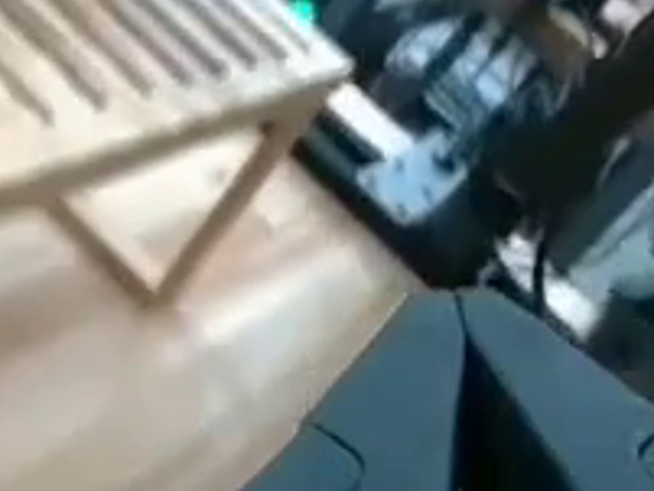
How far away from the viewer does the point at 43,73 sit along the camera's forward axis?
0.33 m

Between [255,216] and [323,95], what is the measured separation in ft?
0.72

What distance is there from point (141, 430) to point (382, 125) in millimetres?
450

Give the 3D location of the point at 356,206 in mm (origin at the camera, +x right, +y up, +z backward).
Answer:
(22, 30, -771)

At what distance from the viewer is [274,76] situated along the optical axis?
1.424 feet

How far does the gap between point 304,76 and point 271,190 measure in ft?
0.91

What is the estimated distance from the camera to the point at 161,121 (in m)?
0.35

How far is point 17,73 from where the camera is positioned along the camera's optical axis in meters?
0.32

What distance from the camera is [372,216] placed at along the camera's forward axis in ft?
2.52

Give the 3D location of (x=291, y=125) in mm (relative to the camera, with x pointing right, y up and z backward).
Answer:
(-17, 58, -503)

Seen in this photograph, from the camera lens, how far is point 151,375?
52.6cm

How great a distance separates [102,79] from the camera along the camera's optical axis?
0.35 m

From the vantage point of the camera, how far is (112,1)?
39.5 centimetres

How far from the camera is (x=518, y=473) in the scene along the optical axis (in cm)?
7.8

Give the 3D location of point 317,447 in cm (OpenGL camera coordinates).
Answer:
(-0.1, -1.3, -7.2)
